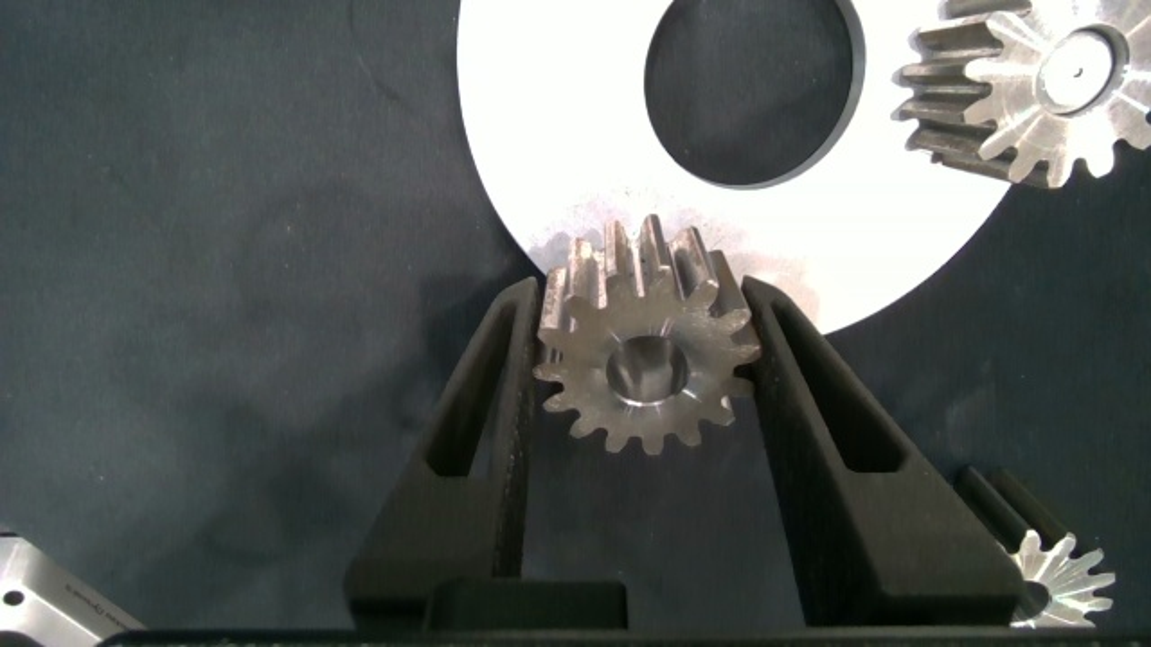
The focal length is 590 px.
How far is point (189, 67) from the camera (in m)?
0.146
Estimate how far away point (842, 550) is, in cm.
7.1
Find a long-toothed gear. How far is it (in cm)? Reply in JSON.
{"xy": [1035, 90], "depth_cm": 10.9}
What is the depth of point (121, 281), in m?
0.169
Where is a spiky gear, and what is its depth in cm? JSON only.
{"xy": [1063, 576], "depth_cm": 15.6}
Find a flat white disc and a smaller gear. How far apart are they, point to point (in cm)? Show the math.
Flat white disc: at (538, 146), depth ≈ 14.4 cm
Smaller gear: at (641, 367), depth ≈ 11.2 cm
Gap across the image ≈ 5.7 cm
Depth gap = 14.4 − 11.2 = 3.2 cm
Total distance = √(gap across the image² + depth gap²) = √(5.7² + 3.2²) = 6.5 cm
